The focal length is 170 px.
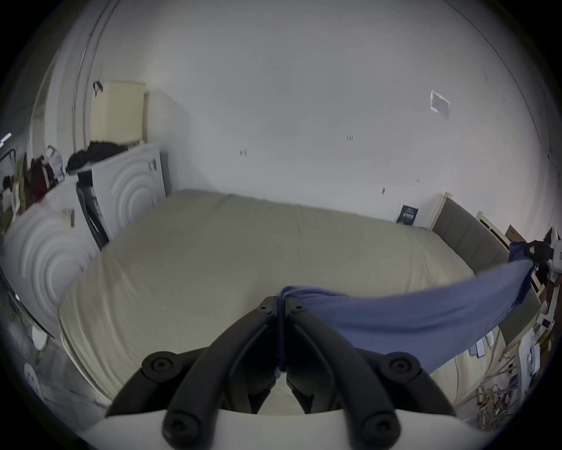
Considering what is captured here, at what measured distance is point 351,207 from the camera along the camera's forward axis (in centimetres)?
111.9

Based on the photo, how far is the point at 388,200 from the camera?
41.54 inches

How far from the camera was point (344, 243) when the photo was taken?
741 mm

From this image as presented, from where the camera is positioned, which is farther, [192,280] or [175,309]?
[192,280]

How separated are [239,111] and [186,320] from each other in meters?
1.082

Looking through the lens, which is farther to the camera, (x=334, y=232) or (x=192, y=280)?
(x=334, y=232)

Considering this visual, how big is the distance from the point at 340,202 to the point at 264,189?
538mm

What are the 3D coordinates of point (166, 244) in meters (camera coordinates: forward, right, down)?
(0.584, -0.477, 0.080)

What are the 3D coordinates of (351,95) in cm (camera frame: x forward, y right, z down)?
(73.1, 41.7, -77.3)

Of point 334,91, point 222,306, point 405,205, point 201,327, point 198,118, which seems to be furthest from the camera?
point 405,205

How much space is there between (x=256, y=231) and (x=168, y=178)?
0.986 meters

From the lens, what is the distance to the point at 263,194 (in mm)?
1134

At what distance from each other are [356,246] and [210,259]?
63.8 centimetres

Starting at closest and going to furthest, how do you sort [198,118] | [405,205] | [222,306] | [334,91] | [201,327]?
1. [201,327]
2. [222,306]
3. [334,91]
4. [198,118]
5. [405,205]

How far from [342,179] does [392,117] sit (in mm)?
558

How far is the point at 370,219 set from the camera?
101.2 centimetres

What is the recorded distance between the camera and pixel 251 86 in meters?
0.761

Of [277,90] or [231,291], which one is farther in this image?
[277,90]

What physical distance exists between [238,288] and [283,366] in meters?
0.438

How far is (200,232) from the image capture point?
0.692 metres

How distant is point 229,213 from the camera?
2.802 ft

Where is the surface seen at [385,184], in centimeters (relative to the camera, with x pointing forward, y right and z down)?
(100.0, 72.9, -28.9)

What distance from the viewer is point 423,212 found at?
1.057m
